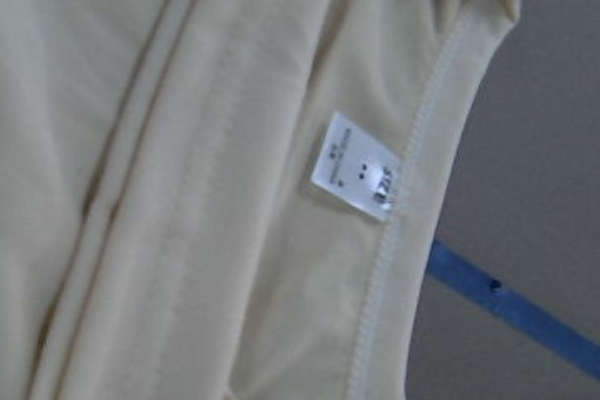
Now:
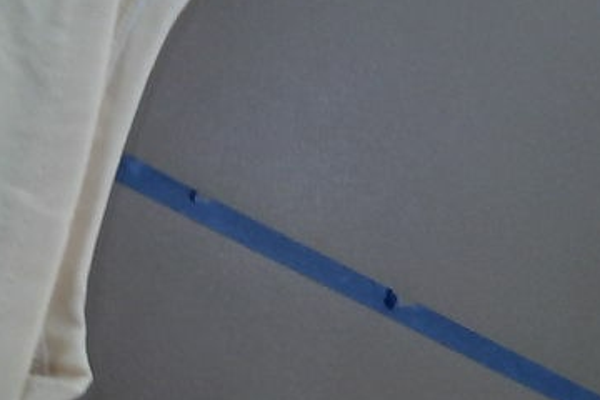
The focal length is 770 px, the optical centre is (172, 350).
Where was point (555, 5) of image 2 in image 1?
out of view
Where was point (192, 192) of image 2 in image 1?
[493, 282]
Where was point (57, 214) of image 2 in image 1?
[380, 313]
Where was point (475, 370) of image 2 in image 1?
out of view
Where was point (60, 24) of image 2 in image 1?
[377, 83]
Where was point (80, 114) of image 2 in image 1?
[397, 192]
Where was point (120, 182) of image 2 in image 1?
[424, 269]
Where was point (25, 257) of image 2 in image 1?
[353, 366]
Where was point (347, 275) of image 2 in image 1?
out of view
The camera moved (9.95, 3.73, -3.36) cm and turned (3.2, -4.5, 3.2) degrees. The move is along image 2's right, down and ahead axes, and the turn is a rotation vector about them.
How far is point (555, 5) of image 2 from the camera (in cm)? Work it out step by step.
In image 1: out of view, so can't triangulate
Estimated depth ≈ 31.6 cm
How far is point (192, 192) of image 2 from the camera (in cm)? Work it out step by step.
In image 1: (493, 282)
Lens distortion: small
Without the rotation = (493, 282) rotated by (-3.2, 4.5, -3.2) degrees = (562, 303)
Parallax in x = 562 − 192 = 370 px
Pixels from centre = 562 − 172 = 390 px
Depth = (focal length × move right − pixels from centre × move ahead) / parallax = (770 × 9.95 − 390 × (-3.36)) / 370 = (7661.5 − (-1310.4)) / 370 = 8971.9 / 370 = 24.2 cm
